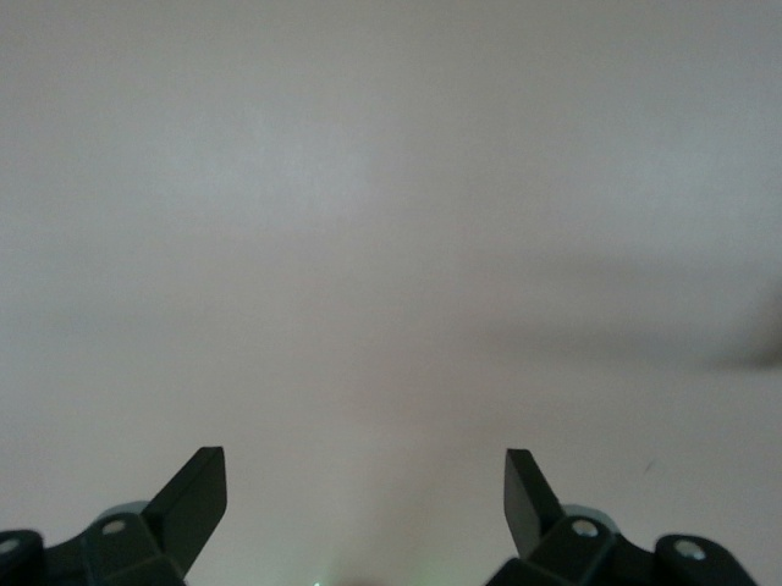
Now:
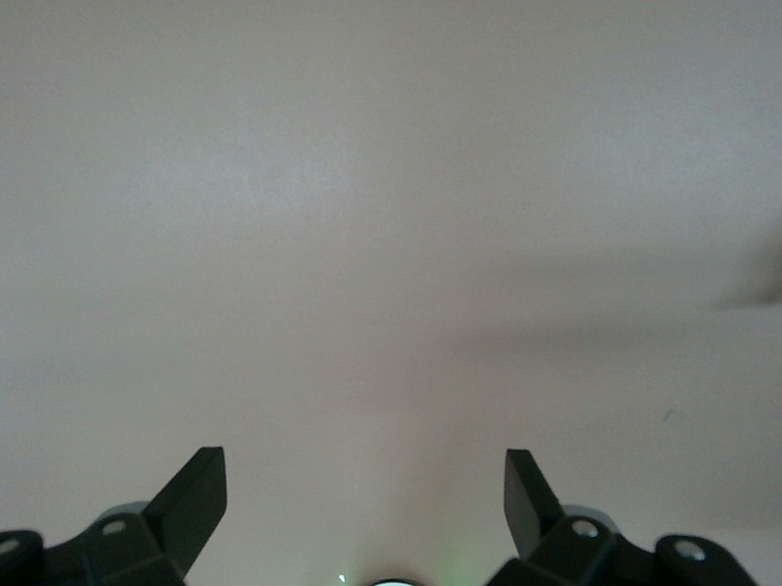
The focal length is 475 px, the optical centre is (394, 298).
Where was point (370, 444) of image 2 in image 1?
[356, 463]
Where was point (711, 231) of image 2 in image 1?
[712, 290]
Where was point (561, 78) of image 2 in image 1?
[574, 127]
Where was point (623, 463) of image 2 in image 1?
[603, 507]
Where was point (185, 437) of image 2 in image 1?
[180, 437]
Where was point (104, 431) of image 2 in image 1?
[105, 423]
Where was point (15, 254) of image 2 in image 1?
[36, 249]
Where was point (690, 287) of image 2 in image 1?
[686, 343]
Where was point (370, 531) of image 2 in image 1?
[349, 545]
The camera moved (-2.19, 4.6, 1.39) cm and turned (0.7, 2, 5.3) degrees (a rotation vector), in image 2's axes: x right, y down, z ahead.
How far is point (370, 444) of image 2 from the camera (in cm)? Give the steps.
Match in image 1: (356, 463)
Lens distortion: small
Corrected for the turn = (356, 463) rotated by (-0.7, -2, -5.3) degrees = (355, 474)
Parallax in y = 474 − 444 = 30 px
Pixels from centre = 474 − 298 = 176 px
Depth = (focal length × move down − pixels from centre × move ahead) / parallax = (475 × 4.6 − 176 × 1.39) / 30 = (2185 − 244.64) / 30 = 1940.36 / 30 = 64.7 cm
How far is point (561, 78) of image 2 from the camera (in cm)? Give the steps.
Match in image 1: (574, 127)
Lens distortion: small
Corrected for the turn = (574, 127) rotated by (-0.7, -2, -5.3) degrees = (539, 121)
Parallax in y = 121 − 78 = 43 px
Pixels from centre = 121 − 298 = -177 px
Depth = (focal length × move down − pixels from centre × move ahead) / parallax = (475 × 4.6 − (-177) × 1.39) / 43 = (2185 − (-246.03)) / 43 = 2431.03 / 43 = 56.5 cm
